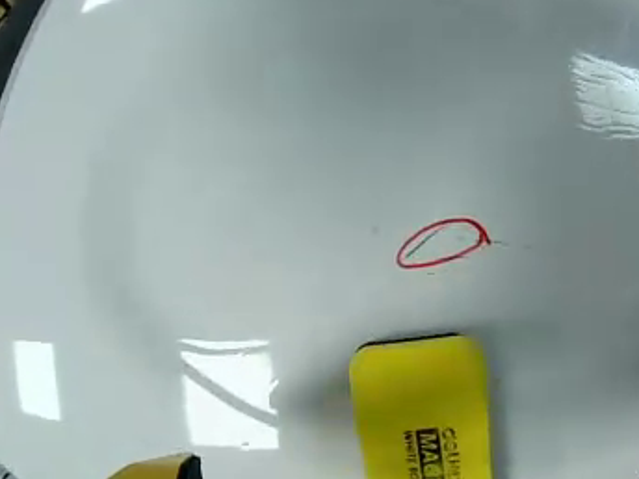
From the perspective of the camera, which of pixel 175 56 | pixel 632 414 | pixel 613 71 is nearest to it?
pixel 632 414

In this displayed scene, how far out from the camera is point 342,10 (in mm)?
193

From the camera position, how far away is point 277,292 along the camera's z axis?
0.17 meters

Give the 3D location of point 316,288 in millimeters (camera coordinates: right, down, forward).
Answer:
(-1, 21, 166)

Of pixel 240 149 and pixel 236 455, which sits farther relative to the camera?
pixel 240 149

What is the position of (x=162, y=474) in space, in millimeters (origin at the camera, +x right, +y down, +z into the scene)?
(-41, 52, 76)

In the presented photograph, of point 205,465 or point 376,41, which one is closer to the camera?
point 205,465

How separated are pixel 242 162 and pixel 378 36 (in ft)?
0.31

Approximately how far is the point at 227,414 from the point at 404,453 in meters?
0.08

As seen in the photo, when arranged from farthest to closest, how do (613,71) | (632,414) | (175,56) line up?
(175,56)
(613,71)
(632,414)

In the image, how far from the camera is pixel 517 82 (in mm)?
168

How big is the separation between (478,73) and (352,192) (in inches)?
3.46

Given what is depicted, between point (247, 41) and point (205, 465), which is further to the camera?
point (247, 41)

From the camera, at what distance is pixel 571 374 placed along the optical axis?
0.14 m

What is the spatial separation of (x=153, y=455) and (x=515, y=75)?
26.7cm

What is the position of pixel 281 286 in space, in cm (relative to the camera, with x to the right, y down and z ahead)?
(-1.7, 2.0, 16.9)

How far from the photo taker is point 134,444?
17.1 cm

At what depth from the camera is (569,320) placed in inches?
5.63

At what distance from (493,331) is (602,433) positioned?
78 mm

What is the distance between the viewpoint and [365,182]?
0.17m

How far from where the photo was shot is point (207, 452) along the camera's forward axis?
0.535ft

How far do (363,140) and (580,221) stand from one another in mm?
107

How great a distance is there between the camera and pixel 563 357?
0.461 ft
